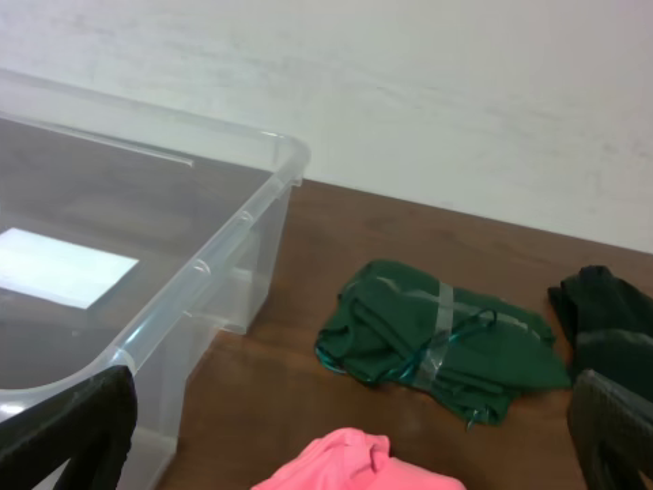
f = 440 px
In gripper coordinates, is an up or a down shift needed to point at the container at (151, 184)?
down
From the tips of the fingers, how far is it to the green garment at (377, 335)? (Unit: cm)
22.4
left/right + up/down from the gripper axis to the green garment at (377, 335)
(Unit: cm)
right 1.8 / down 12.0
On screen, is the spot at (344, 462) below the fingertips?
yes
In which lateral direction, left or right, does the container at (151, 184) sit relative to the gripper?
left
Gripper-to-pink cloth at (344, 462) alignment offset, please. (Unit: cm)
left 0.4 / down 13.0
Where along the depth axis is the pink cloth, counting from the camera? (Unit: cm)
23.2
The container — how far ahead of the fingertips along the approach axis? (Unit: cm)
28.8
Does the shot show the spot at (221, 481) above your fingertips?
no
